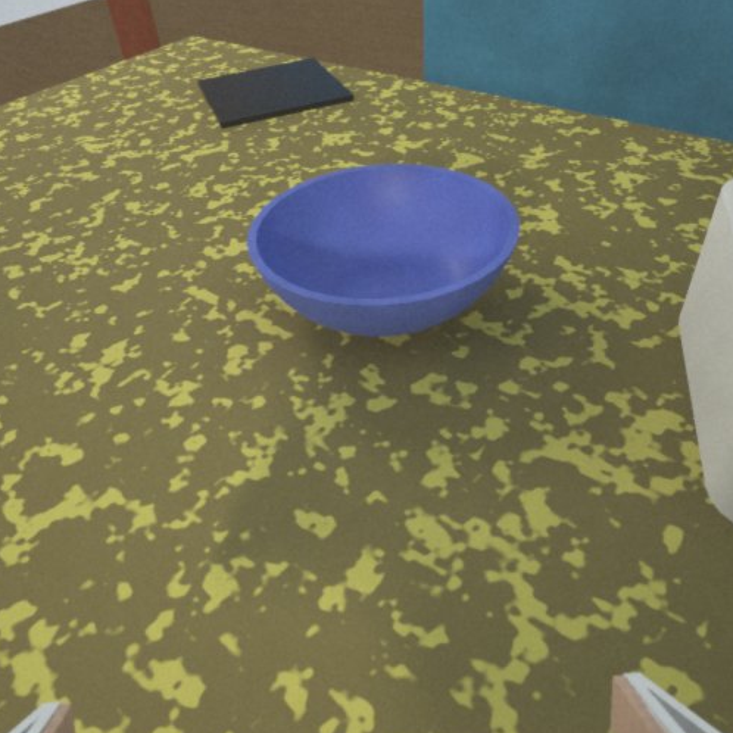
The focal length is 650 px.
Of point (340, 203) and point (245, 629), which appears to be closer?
point (245, 629)

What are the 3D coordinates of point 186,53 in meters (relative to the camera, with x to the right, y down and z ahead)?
(-0.132, -0.228, 0.480)

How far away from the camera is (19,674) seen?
142 mm

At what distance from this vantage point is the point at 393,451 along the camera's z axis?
0.183 m

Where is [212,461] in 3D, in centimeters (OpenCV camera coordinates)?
(-4.4, 2.7, 18.5)

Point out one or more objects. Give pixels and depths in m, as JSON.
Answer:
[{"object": "bowl", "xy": [384, 246], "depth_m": 0.254}, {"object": "tile", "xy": [273, 91], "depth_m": 0.397}]

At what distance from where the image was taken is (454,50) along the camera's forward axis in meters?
0.739

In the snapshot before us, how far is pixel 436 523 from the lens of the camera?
0.540ft

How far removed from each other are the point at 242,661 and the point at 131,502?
58 mm

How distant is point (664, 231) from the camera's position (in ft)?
0.846

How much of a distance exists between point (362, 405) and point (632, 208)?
0.508 feet

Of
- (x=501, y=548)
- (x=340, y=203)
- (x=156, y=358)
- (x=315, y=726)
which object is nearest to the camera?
(x=315, y=726)

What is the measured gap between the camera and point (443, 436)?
18.6cm

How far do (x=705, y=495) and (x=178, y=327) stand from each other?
174 millimetres

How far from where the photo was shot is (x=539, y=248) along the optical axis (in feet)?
0.839

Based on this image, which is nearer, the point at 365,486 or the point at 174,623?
the point at 174,623

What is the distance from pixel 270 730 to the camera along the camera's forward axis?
0.130m

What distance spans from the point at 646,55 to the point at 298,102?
40.3cm
